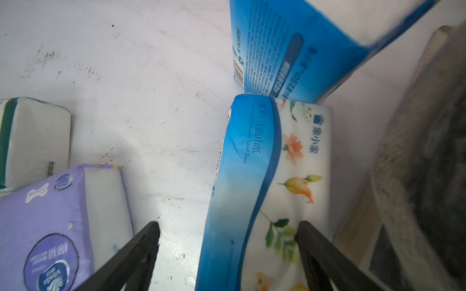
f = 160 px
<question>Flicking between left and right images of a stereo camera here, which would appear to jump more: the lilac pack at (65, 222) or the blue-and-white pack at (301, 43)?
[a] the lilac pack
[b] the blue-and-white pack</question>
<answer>b</answer>
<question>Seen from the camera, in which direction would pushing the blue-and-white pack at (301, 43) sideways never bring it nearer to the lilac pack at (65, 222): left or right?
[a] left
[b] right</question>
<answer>b</answer>
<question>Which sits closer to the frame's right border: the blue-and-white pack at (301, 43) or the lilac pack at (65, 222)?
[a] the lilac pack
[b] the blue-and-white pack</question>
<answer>b</answer>
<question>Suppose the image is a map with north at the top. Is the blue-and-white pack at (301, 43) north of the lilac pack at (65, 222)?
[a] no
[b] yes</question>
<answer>b</answer>
